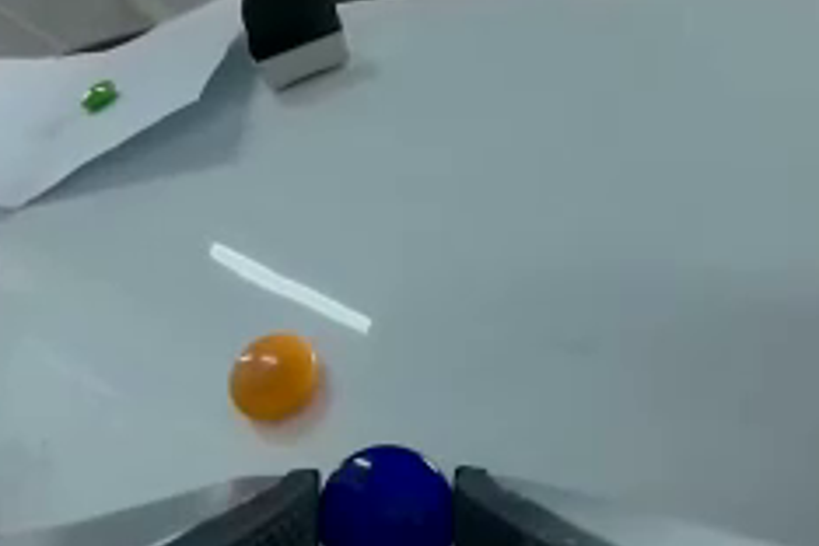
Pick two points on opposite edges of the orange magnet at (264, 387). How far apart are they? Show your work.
True span ~ 3.0 cm
Endpoints: (240, 412), (307, 345)
Span in the image = sqrt((307 - 240)**2 + (412 - 345)**2) = 95 px
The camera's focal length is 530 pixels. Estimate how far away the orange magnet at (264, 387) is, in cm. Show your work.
Distance from the camera = focal length * true span / span in the image = 530 * 3.0 / 95 = 16.7 cm
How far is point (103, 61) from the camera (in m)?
0.428
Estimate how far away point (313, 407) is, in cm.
15.5
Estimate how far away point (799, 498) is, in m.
0.099
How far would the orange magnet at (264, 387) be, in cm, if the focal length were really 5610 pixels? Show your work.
Distance from the camera = focal length * true span / span in the image = 5610 * 3.0 / 95 = 177.2 cm
